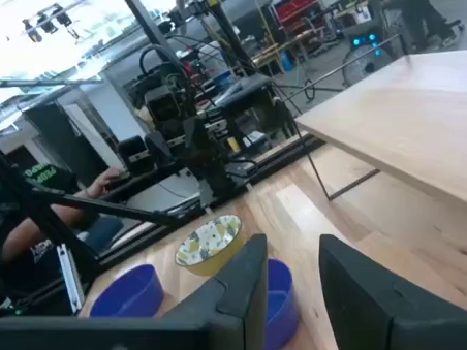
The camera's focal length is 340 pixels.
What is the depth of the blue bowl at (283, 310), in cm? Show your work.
Actual size ≈ 8.6 cm
Opposite edges: (280, 348), (284, 264)
Size in the image = √((284 − 280)² + (348 − 264)²) = 84 px
Depth = focal length × actual size / size in the image = 340 × 8.6 / 84 = 34.8 cm
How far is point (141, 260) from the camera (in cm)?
71.8
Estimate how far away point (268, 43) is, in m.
4.271
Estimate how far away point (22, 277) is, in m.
0.796
